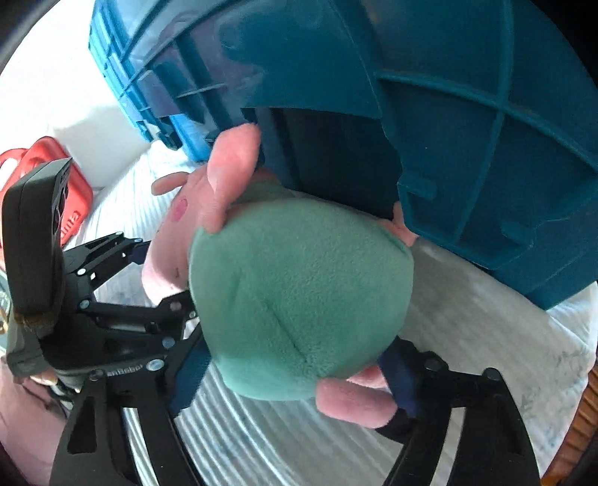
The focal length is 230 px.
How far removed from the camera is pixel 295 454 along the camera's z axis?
9.7 centimetres

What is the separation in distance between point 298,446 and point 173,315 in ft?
0.339

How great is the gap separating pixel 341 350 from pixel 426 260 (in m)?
0.108

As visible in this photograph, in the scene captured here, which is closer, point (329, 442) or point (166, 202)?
point (329, 442)

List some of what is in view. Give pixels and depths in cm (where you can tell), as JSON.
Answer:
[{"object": "red case", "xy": [75, 187]}, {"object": "green shirt", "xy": [299, 292], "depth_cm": 8.1}]

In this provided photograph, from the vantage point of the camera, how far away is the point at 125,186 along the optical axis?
36.5 cm

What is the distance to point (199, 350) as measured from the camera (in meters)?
0.084

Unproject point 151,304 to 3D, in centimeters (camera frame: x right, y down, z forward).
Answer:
(-13.3, 4.5, 18.0)

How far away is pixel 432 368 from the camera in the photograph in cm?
6.7

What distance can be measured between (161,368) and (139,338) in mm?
40

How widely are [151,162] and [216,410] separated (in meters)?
0.473

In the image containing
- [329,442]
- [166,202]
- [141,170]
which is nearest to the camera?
[329,442]

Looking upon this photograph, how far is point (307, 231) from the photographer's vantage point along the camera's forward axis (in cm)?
8.6

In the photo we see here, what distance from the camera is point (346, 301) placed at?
0.081 meters

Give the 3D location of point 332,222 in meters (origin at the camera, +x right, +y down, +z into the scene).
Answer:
(0.014, -0.013, 0.088)

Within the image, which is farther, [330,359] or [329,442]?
[329,442]

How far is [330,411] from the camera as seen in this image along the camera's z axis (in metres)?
0.068

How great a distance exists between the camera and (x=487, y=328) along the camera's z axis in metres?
0.108
